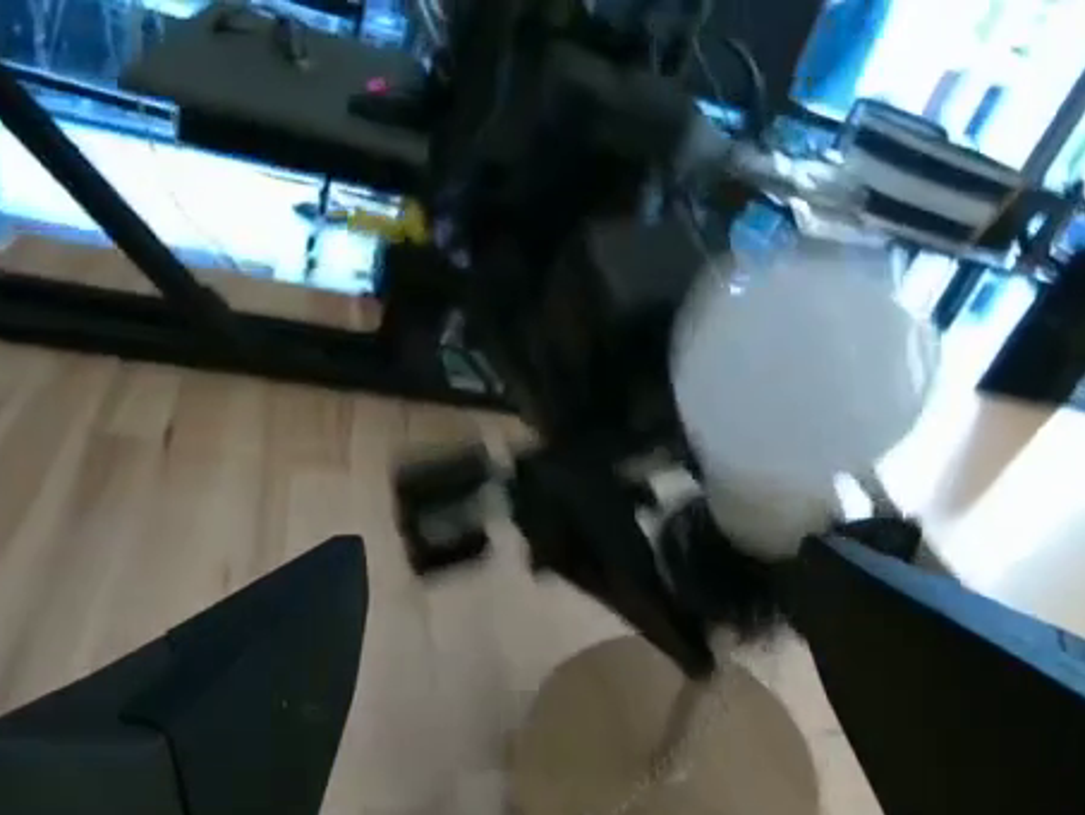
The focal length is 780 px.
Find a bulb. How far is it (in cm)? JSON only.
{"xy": [801, 351], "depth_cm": 16.8}
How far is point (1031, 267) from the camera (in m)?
2.325
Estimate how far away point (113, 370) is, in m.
0.569
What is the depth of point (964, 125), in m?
3.472
